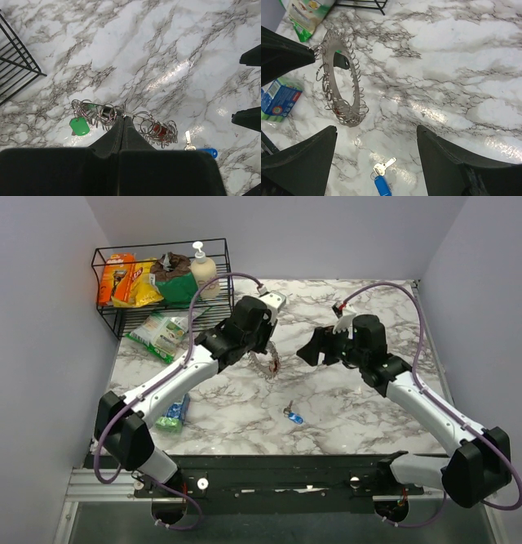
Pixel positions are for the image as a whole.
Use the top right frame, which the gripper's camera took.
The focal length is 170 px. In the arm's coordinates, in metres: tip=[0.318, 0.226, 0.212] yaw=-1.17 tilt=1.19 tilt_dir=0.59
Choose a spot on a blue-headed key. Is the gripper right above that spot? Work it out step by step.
Blue-headed key: pixel (382, 186)
Where the gripper would land: (423, 142)
Gap right in the picture ≈ -0.084 m
Gap up in the picture ≈ -0.082 m
Picture right, in the arm's axes = (cos(yaw), sin(yaw)) = (cos(-1.17), sin(-1.17)) = (0.390, -0.921)
Picture up, in the arm's axes = (-sin(yaw), cos(yaw)) = (0.921, 0.390)
Move = gap right × picture right + gap up × picture up = -0.084 × (0.390, -0.921) + (-0.082) × (0.921, 0.390) = (-0.108, 0.045) m
Target = tip + move = (0.318, 0.226) + (-0.108, 0.045) = (0.210, 0.271) m
Length of the move = √((-0.108)² + 0.045²) = 0.117 m
Lined up (within 0.02 m)? 0.117 ≥ 0.02, so no
